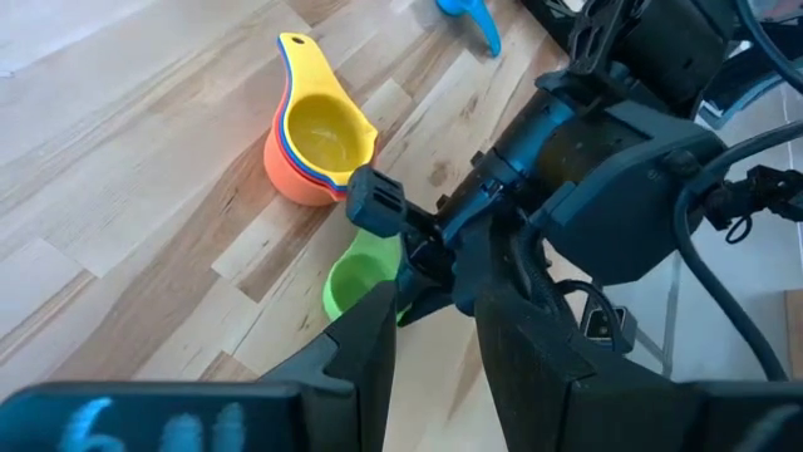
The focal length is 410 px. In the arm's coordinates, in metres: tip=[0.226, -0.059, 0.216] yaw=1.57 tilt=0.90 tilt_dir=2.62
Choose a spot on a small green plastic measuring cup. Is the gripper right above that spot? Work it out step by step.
Small green plastic measuring cup: at (366, 265)
Spot straight below the gripper: (249, 361)
Gap right in the picture: about 0.077 m
Gap up in the picture: about 0.077 m
Picture right, in the arm's axes = (cos(yaw), sin(yaw)) = (cos(1.57), sin(1.57)) = (0.001, 1.000)
Picture up, in the arm's axes = (-sin(yaw), cos(yaw)) = (-1.000, 0.001)
Move = gap right * picture right + gap up * picture up = 0.077 * (0.001, 1.000) + 0.077 * (-1.000, 0.001) = (-0.077, 0.077) m
Goal = tip + move = (0.226, -0.059) + (-0.077, 0.077) = (0.149, 0.018) m
Length of the move = sqrt((-0.077)^2 + 0.077^2) = 0.109 m
Lined up (within 0.02 m)? 0.109 >= 0.02, so no
